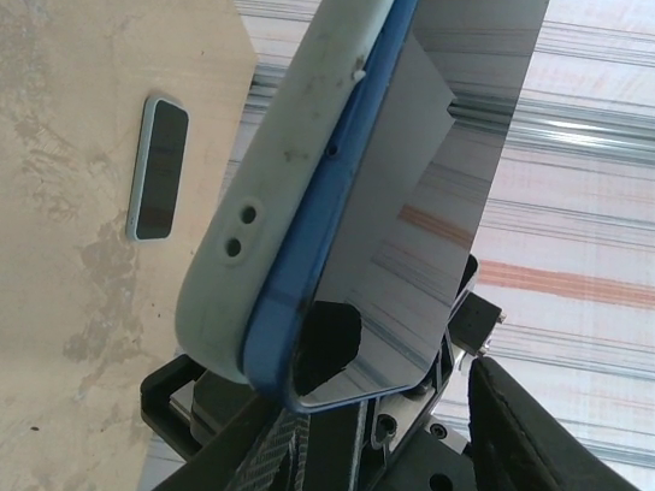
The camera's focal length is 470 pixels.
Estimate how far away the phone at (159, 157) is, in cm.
50.0
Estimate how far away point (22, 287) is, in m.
0.351
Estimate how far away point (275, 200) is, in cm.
6.1
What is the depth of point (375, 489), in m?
0.120
